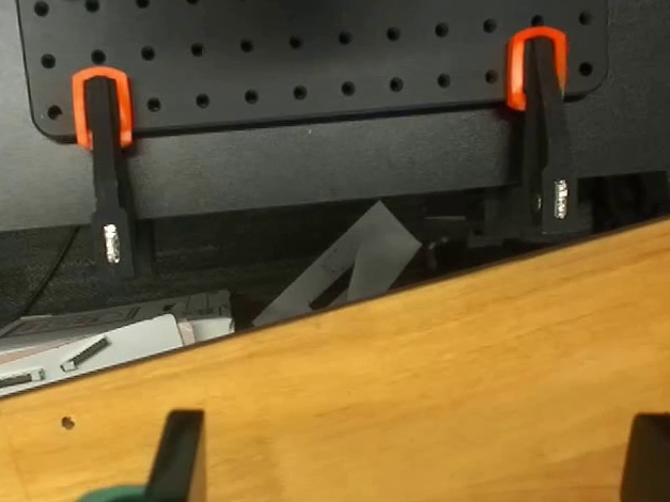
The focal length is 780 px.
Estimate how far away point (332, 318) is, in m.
0.53
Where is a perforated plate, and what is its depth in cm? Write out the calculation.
Location: (254, 42)
Opposite edges: (25, 53), (605, 10)
Apparent span = √((605 − 25)² + (53 − 10)²) = 582 px
Actual span ≈ 31.3 cm
Depth = focal length × actual span ÷ apparent span = 780 × 31.3 ÷ 582 = 41.9 cm
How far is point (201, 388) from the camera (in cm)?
53.3
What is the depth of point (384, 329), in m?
0.54
